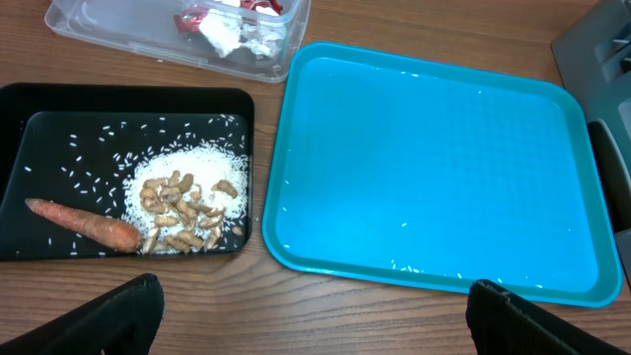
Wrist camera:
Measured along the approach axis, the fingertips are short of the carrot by 18.7 cm.
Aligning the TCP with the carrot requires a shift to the left.
